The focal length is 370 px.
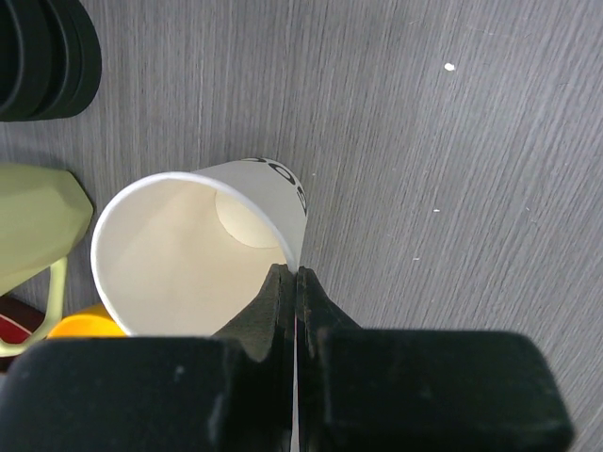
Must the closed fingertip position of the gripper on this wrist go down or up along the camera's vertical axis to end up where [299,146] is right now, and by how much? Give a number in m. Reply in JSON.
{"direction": "up", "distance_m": 0.069}

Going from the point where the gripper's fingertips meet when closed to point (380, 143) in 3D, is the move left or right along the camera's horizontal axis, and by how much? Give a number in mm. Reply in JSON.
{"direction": "right", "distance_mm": 49}

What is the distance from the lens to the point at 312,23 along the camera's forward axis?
0.667ft

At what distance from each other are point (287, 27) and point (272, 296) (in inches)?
6.55

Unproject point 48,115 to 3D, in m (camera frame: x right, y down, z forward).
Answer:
(-0.161, -0.072, 0.233)

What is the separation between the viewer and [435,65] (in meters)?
0.20

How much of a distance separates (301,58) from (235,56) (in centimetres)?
4.1

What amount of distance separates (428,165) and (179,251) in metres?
0.15

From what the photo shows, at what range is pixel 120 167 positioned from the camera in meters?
0.27

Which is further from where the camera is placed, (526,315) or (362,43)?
(526,315)

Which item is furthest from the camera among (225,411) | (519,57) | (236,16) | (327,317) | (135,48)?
(135,48)

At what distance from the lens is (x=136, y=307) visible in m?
0.16

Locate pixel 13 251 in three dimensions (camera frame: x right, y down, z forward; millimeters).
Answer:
(-169, 14, 214)

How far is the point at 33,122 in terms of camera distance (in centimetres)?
27.2

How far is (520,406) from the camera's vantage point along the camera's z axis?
31 mm

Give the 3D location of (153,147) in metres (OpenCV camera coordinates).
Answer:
(-0.103, -0.056, 0.255)

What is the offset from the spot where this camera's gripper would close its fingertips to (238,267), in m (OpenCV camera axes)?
(-0.033, 0.005, 0.063)

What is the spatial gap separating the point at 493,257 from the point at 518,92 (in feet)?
0.31

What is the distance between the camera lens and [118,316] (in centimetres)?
15.2

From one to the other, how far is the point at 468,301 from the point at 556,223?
7.0cm

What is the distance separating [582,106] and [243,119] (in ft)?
0.61

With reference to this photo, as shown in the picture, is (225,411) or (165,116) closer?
(225,411)

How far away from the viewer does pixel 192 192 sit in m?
0.19

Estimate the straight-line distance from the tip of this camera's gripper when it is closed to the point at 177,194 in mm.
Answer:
70

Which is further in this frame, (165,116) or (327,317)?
(165,116)

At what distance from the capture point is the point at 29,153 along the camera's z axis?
0.28 m

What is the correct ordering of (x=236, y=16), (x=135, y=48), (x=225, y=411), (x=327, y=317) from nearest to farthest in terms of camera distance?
(x=225, y=411) → (x=327, y=317) → (x=236, y=16) → (x=135, y=48)
